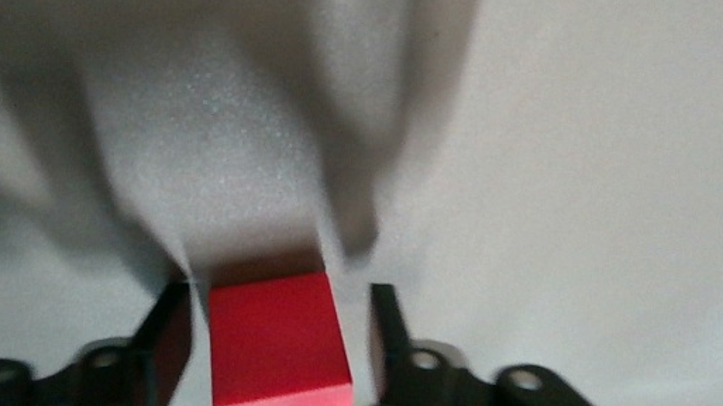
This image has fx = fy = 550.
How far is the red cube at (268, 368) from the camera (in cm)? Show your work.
True span ≈ 3.3 cm
Endpoints: (211, 377), (346, 356)
Span in pixels = √((346 − 211)² + (377 − 356)²) = 137 px
Depth = focal length × true span / span in pixels = 550 × 3.3 / 137 = 13.2 cm
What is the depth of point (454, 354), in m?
0.118
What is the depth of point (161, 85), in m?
0.110
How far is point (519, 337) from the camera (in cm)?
21.0
